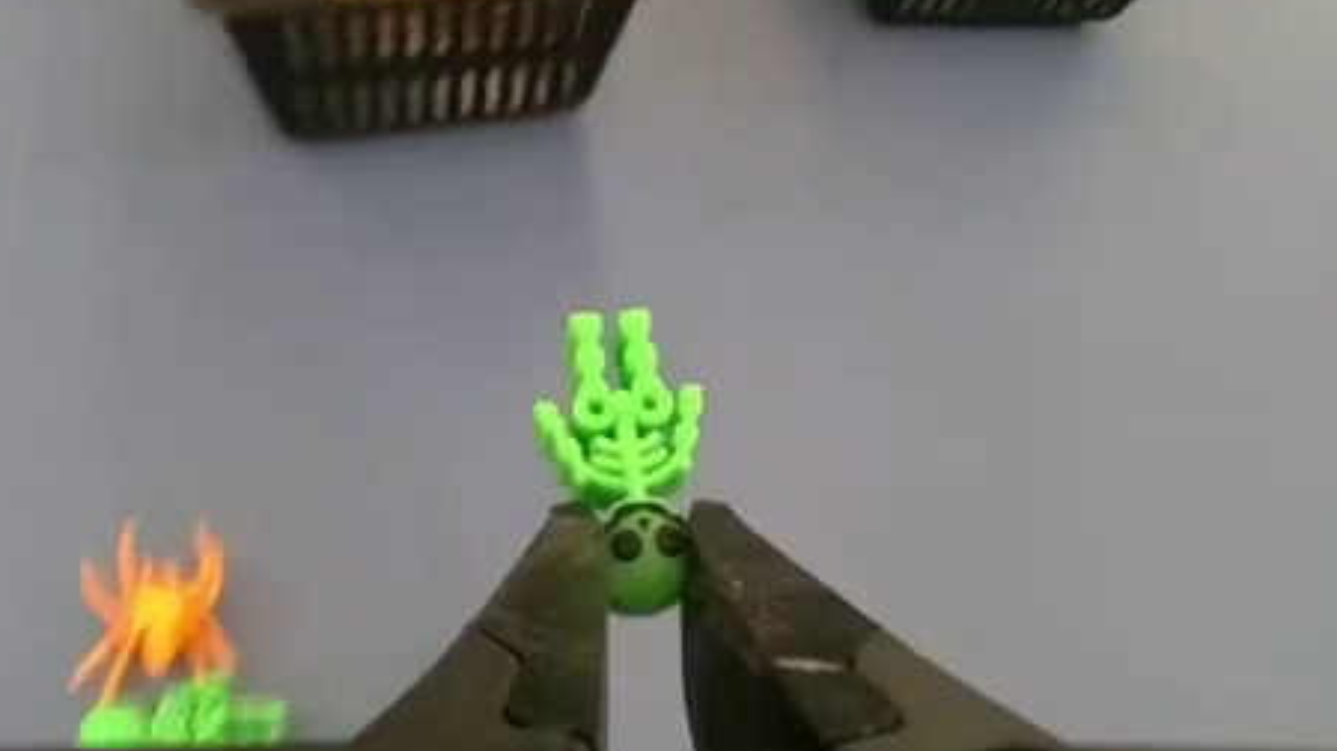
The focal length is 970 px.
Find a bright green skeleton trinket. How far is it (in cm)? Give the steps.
Pixel: (620, 427)
Opposite edges: (552, 461), (695, 461)
Size in pixels = 695 − 552 = 143 px
Physical size ≈ 1.8 cm
Distance from the camera = focal length × physical size / size in pixels = 970 × 1.8 / 143 = 12.2 cm
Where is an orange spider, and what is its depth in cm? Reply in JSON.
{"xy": [153, 606], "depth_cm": 18.2}
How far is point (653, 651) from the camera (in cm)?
19.3
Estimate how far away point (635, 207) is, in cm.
25.9
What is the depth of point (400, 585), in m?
0.20
